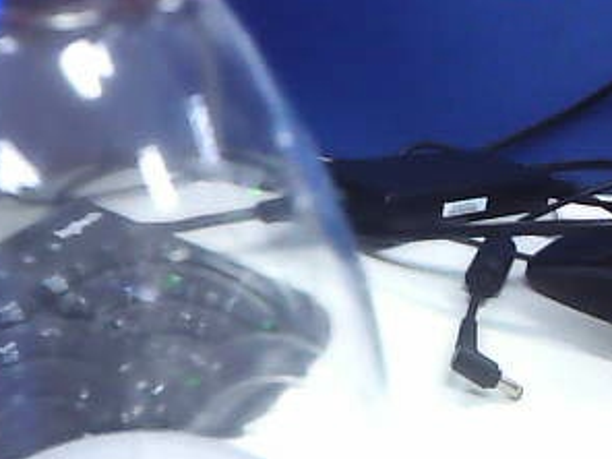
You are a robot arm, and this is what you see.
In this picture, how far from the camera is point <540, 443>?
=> The depth is 0.342 m.
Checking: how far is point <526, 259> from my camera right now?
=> 0.446 m from the camera.
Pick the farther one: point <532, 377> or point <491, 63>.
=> Point <491, 63>, I'd say.
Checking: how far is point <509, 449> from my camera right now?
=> Close to 0.338 m.
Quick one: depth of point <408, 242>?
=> Roughly 0.481 m.
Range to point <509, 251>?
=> 0.440 m, roughly.
